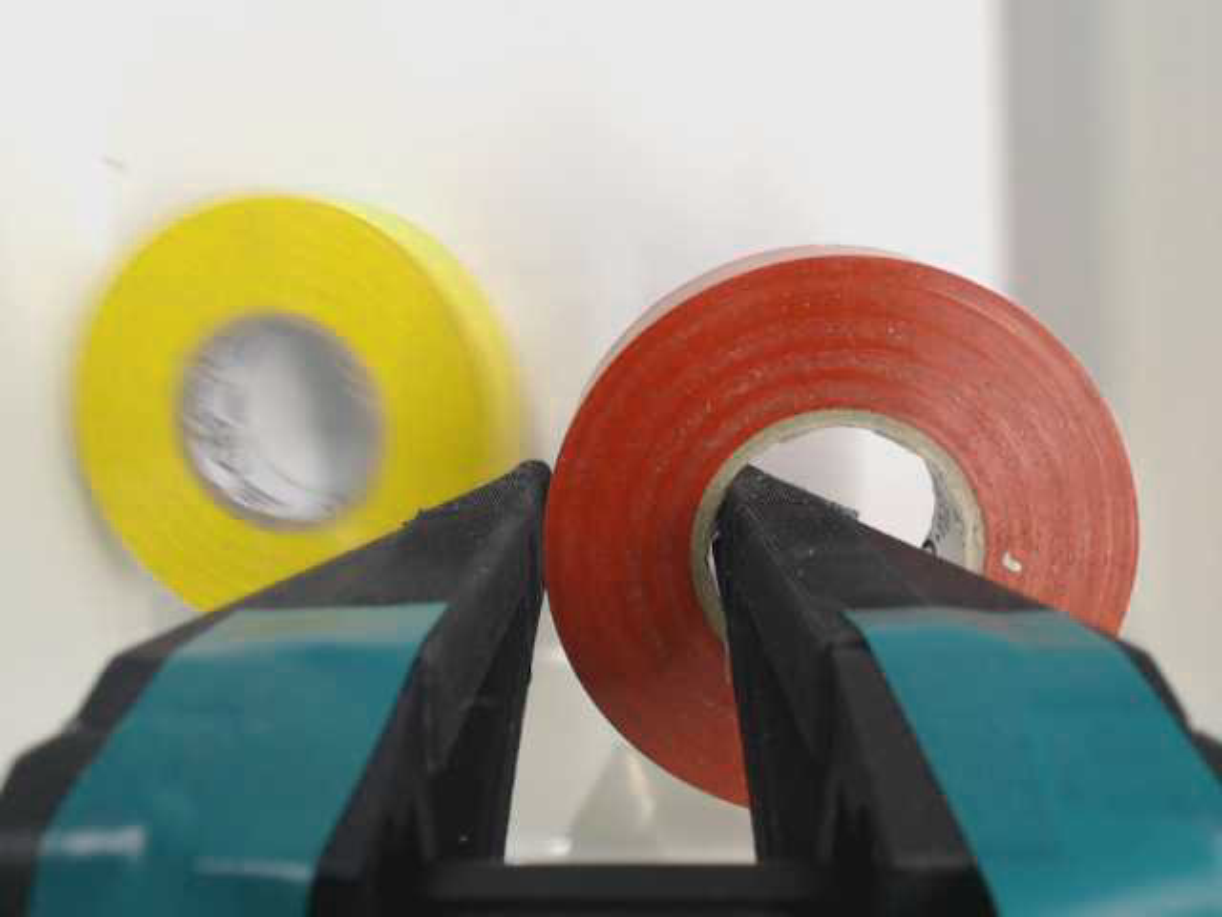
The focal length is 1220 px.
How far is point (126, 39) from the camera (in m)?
0.21
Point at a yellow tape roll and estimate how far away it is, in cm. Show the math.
Position in the image: (270, 390)
Edge pixels: (86, 475), (470, 283)
Size in the image = sqrt((470 - 86)**2 + (475 - 283)**2) = 429 px
True size ~ 7.4 cm
Depth = focal length * true size / size in the image = 1220 * 7.4 / 429 = 21.0 cm
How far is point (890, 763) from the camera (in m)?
0.08
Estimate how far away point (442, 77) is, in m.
0.21
